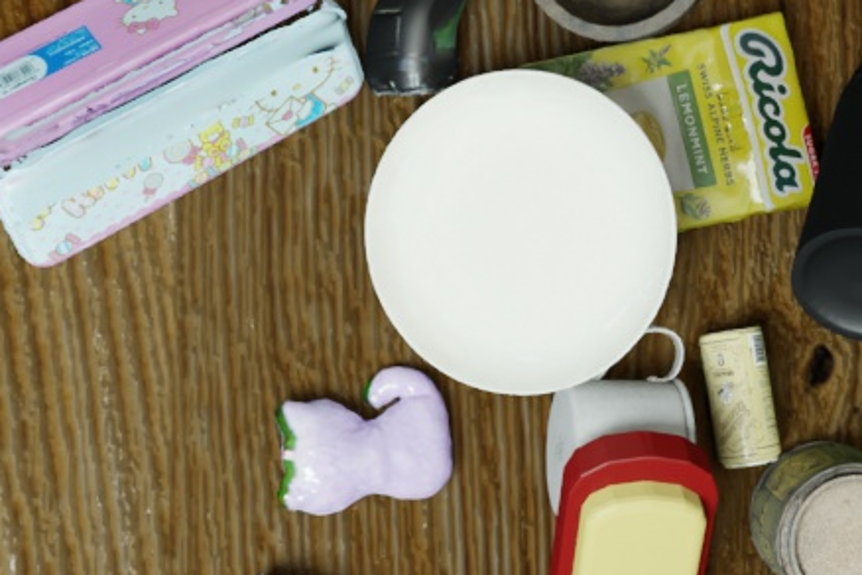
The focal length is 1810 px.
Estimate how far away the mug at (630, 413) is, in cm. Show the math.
Edges: (677, 334), (551, 507)
Real size ≈ 12.2 cm
Apparent size = √((677 - 551)² + (507 - 334)²) = 214 px
Distance = focal length · real size / apparent size = 1810 · 12.2 / 214 = 103.2 cm
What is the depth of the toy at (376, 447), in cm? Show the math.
Edges: (281, 439), (452, 439)
Real size ≈ 9.6 cm
Apparent size = 452 - 281 = 171 px
Distance = focal length · real size / apparent size = 1810 · 9.6 / 171 = 101.6 cm
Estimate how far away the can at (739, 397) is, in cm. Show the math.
Edges: (728, 329), (752, 468)
Real size ≈ 8.4 cm
Apparent size = √((752 - 728)² + (468 - 329)²) = 141 px
Distance = focal length · real size / apparent size = 1810 · 8.4 / 141 = 107.8 cm
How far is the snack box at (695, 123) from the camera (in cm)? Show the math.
Edges: (528, 67), (782, 15)
Real size ≈ 15.6 cm
Apparent size = √((782 - 528)² + (67 - 15)²) = 259 px
Distance = focal length · real size / apparent size = 1810 · 15.6 / 259 = 109.0 cm
